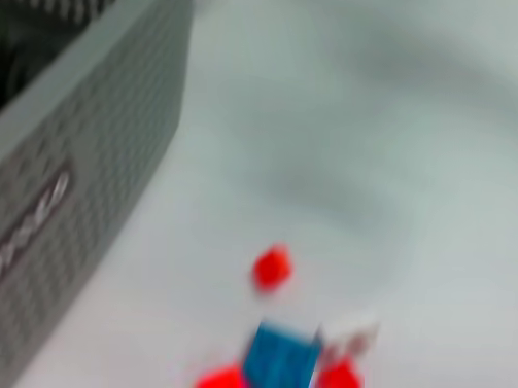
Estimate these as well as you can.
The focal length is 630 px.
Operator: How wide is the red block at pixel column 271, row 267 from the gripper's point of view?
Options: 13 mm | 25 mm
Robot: 25 mm
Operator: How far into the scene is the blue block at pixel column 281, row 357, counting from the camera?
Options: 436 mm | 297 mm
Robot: 297 mm
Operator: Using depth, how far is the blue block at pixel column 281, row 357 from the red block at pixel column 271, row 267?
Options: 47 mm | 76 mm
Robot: 47 mm
